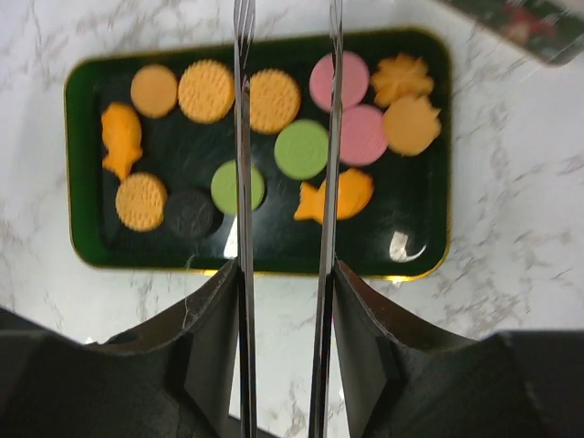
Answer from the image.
Pushing the orange fish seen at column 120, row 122 from its right side in the image, would it travel toward the edge or the middle of the photo? Answer in JSON.

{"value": "the edge"}

If the arm was aimed at the orange fish but stopped at the round orange cookie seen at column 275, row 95, on which side of its target did it miss, left or right? Answer in JSON.

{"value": "right"}

